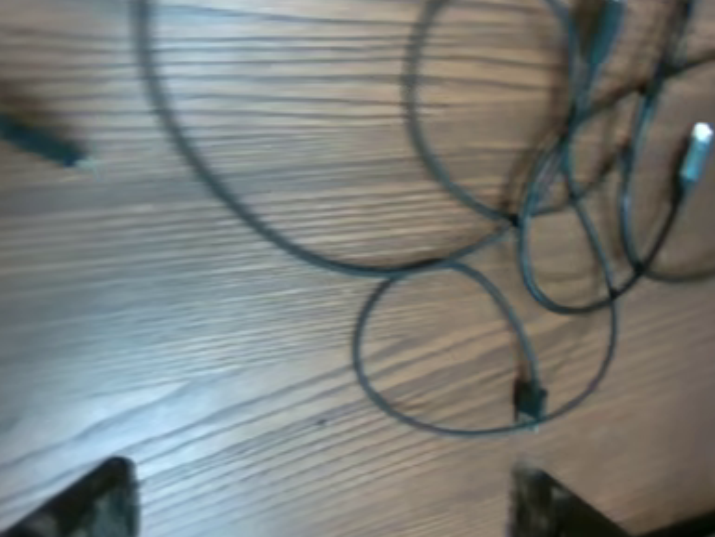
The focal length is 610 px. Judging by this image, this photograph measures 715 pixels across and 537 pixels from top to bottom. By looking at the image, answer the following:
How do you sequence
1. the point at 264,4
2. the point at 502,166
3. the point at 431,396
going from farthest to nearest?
the point at 431,396, the point at 502,166, the point at 264,4

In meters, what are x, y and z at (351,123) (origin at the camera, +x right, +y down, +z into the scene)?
(-0.003, -0.060, 0.252)

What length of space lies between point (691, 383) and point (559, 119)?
22.7cm

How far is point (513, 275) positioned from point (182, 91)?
18.6 centimetres

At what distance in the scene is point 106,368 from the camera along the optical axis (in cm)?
24.5

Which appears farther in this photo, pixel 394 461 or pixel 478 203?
pixel 394 461

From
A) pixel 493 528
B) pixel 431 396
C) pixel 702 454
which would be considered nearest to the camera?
pixel 431 396

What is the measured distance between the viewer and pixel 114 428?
0.838 ft

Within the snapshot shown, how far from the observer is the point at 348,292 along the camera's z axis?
0.279 metres

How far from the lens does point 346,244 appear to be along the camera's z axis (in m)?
0.270

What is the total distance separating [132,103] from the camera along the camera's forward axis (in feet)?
0.708

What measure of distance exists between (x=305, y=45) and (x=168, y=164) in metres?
0.070

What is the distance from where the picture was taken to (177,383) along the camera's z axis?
260 millimetres

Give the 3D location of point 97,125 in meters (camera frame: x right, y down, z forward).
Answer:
(-0.094, -0.051, 0.213)

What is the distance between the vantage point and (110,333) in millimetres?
241

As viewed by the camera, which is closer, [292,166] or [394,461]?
[292,166]

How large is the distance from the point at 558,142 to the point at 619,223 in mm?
68

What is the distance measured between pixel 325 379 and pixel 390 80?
14.0 centimetres

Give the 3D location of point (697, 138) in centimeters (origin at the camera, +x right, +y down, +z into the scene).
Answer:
(18.1, -6.9, 32.9)

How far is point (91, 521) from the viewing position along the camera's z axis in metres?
0.075

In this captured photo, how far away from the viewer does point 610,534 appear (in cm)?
7.1

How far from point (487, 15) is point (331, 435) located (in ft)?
0.683
